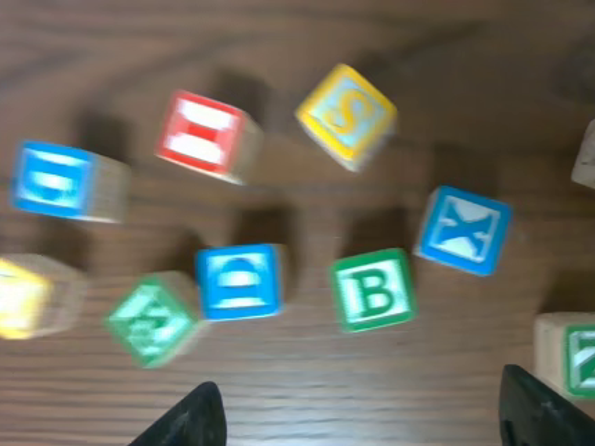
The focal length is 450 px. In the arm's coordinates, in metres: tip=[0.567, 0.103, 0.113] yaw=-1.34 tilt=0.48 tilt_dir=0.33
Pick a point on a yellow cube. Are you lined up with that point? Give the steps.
Yellow cube: at (345, 112)
Where the gripper would land: (361, 332)
Offset right in the picture: about -0.007 m
Offset up in the picture: about 0.094 m
Picture right, in the arm's axes = (cos(yaw), sin(yaw)) = (cos(-1.34), sin(-1.34)) = (0.229, -0.973)
Picture up, in the arm's axes = (-sin(yaw), cos(yaw)) = (0.973, 0.229)
Move = offset right * picture right + offset up * picture up = -0.007 * (0.229, -0.973) + 0.094 * (0.973, 0.229) = (0.090, 0.028) m
New position = tip + move = (0.567, 0.103) + (0.090, 0.028) = (0.657, 0.131) m
Distance to move = sqrt(0.090^2 + 0.028^2) = 0.094 m
Lined up (within 0.02 m)? 0.094 >= 0.02, so no
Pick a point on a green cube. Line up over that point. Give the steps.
Green cube: at (370, 276)
Where the gripper would land: (361, 332)
Offset right in the picture: about 0.003 m
Offset up in the picture: about 0.028 m
Picture right, in the arm's axes = (cos(yaw), sin(yaw)) = (cos(-1.34), sin(-1.34)) = (0.229, -0.973)
Picture up, in the arm's axes = (-sin(yaw), cos(yaw)) = (0.973, 0.229)
Move = offset right * picture right + offset up * picture up = 0.003 * (0.229, -0.973) + 0.028 * (0.973, 0.229) = (0.028, 0.003) m
New position = tip + move = (0.567, 0.103) + (0.028, 0.003) = (0.595, 0.106) m
Distance to move = sqrt(0.028^2 + 0.003^2) = 0.028 m
Already lined up (within 0.02 m)? 0.028 >= 0.02, so no
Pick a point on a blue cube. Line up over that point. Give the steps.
Blue cube: at (468, 219)
Where the gripper would land: (361, 332)
Offset right in the picture: about 0.043 m
Offset up in the picture: about 0.051 m
Picture right, in the arm's axes = (cos(yaw), sin(yaw)) = (cos(-1.34), sin(-1.34)) = (0.229, -0.973)
Picture up, in the arm's axes = (-sin(yaw), cos(yaw)) = (0.973, 0.229)
Move = offset right * picture right + offset up * picture up = 0.043 * (0.229, -0.973) + 0.051 * (0.973, 0.229) = (0.059, -0.030) m
New position = tip + move = (0.567, 0.103) + (0.059, -0.030) = (0.626, 0.073) m
Distance to move = sqrt(0.059^2 + (-0.030)^2) = 0.066 m
Already lined up (within 0.02 m)? 0.066 >= 0.02, so no
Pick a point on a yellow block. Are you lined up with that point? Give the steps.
Yellow block: at (0, 302)
Where the gripper would land: (361, 332)
Offset right in the picture: about -0.156 m
Offset up in the picture: about 0.014 m
Picture right, in the arm's axes = (cos(yaw), sin(yaw)) = (cos(-1.34), sin(-1.34)) = (0.229, -0.973)
Picture up, in the arm's axes = (-sin(yaw), cos(yaw)) = (0.973, 0.229)
Move = offset right * picture right + offset up * picture up = -0.156 * (0.229, -0.973) + 0.014 * (0.973, 0.229) = (-0.022, 0.155) m
New position = tip + move = (0.567, 0.103) + (-0.022, 0.155) = (0.545, 0.258) m
Distance to move = sqrt((-0.022)^2 + 0.155^2) = 0.157 m
Lined up (within 0.02 m)? 0.157 >= 0.02, so no
